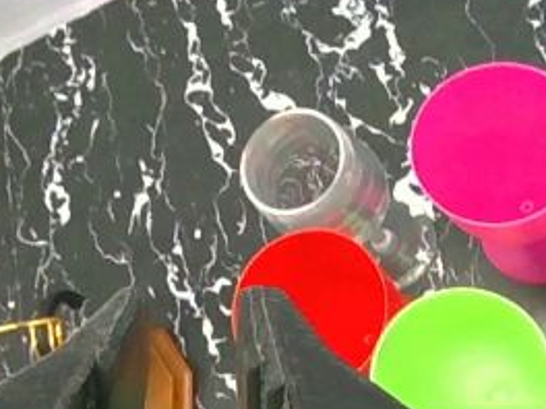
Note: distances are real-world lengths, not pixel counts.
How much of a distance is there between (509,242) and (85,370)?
0.340m

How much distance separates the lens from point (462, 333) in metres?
0.392

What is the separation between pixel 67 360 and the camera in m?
0.106

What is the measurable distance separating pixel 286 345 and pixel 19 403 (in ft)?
0.125

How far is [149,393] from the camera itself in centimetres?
60.2

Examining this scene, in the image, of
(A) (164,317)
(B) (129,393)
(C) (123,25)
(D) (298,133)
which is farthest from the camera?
(C) (123,25)

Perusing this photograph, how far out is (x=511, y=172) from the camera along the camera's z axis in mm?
474

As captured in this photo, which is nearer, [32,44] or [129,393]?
[129,393]

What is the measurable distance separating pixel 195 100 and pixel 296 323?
0.572m

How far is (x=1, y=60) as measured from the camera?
794 mm

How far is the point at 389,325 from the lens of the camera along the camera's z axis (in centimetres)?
38.9

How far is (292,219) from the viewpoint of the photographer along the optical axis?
41.7 cm

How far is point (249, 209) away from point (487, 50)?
21.0cm

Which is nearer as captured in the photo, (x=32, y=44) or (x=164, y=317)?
(x=164, y=317)

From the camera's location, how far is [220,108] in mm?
671

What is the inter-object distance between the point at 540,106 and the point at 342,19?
0.869ft

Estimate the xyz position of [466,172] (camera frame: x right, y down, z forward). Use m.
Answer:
(0.106, -0.018, 0.453)

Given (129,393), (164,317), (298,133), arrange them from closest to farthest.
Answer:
1. (129,393)
2. (298,133)
3. (164,317)

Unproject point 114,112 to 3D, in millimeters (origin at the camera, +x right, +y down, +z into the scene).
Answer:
(-140, -81, 715)

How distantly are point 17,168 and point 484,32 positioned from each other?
1.399 ft

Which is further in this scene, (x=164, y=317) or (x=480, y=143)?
(x=164, y=317)

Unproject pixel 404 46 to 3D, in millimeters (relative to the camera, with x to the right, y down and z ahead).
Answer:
(98, -119, 618)

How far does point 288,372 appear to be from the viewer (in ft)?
0.334
